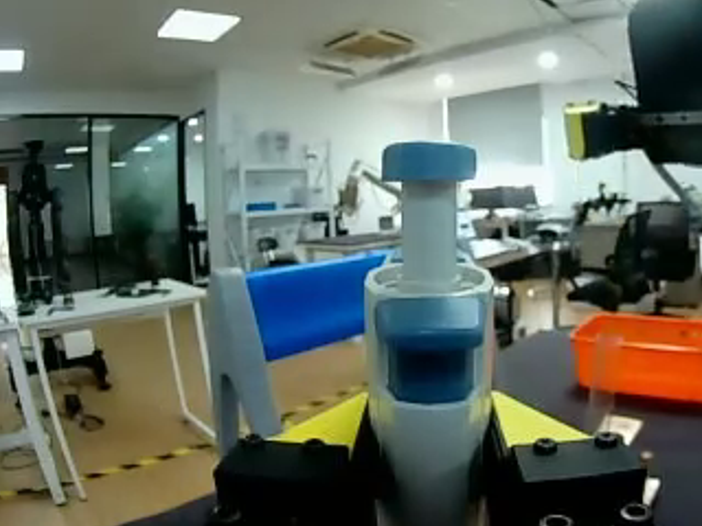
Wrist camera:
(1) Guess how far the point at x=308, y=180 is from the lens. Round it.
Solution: 534 centimetres
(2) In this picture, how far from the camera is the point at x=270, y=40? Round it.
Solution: 400 centimetres
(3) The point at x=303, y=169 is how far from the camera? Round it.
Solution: 519 centimetres
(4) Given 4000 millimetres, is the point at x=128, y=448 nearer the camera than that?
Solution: yes
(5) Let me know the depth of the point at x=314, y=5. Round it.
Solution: 326 centimetres
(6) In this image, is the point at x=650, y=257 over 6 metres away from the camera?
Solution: no
